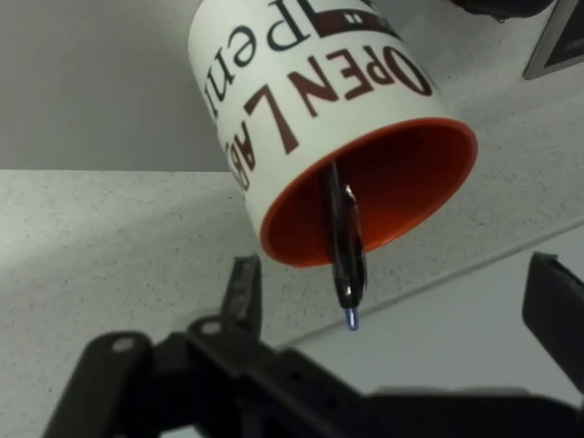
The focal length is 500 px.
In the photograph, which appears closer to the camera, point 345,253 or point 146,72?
point 345,253

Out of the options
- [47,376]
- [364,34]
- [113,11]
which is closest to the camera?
[364,34]

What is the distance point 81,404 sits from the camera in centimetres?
9.2

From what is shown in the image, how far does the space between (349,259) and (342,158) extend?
0.04 metres

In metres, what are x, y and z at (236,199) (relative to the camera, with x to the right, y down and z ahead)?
(-0.040, -0.014, 0.363)

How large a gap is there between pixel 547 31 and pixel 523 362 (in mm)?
222

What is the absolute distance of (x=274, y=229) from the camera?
0.19m

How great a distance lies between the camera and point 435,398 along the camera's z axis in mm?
96

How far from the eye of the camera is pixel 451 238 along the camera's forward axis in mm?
369

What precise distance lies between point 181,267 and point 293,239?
0.610ft

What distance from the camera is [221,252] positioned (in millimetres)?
369

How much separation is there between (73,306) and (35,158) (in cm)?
14.8

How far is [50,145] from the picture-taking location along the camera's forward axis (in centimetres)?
23.9

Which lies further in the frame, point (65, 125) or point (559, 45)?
point (559, 45)

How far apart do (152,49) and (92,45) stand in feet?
0.08

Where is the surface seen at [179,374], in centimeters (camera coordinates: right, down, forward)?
(-2.5, 3.5, 11.2)

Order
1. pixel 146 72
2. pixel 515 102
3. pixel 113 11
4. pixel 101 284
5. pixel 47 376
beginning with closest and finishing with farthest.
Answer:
pixel 113 11
pixel 146 72
pixel 47 376
pixel 101 284
pixel 515 102

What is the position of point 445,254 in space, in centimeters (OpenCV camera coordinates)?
(11.1, 2.6, 36.5)

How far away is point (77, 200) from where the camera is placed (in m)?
0.30

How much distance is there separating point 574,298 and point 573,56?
0.31m

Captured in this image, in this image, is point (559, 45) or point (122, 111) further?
point (559, 45)

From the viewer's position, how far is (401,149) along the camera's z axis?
20.3cm

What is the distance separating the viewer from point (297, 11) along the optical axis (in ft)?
0.57
